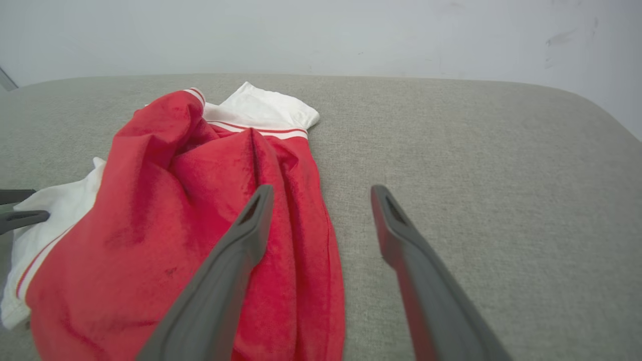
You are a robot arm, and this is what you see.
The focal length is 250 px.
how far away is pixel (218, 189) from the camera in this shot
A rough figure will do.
Approx. 7 inches.
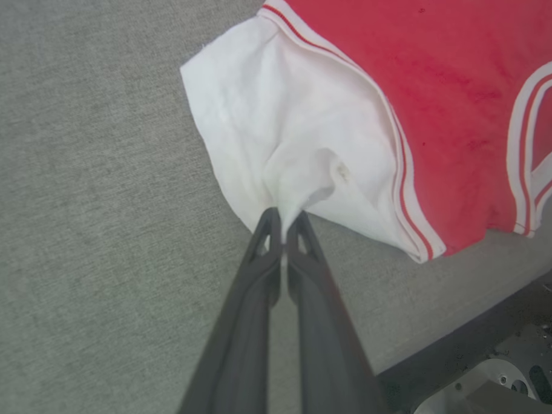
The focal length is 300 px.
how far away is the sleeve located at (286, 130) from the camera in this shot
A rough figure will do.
Approx. 6 inches.
